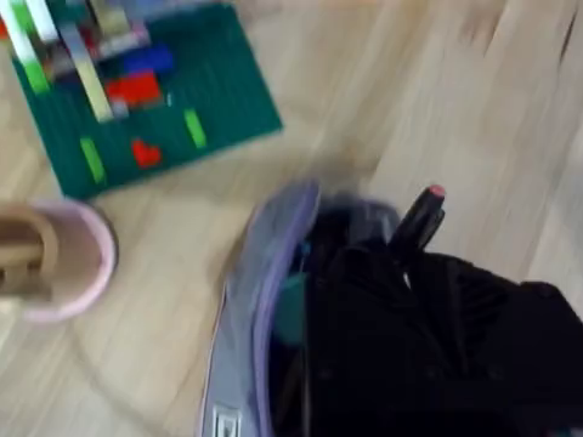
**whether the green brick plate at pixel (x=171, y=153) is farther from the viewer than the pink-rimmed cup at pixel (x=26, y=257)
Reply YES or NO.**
YES

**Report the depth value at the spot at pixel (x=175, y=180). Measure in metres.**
0.314 m

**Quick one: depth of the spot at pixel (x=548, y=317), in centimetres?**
14.5 cm

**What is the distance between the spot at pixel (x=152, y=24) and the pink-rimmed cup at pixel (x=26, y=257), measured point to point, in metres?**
0.174 m

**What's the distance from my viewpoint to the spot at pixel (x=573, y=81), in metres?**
0.355 m

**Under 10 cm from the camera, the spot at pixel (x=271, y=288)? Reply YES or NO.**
NO

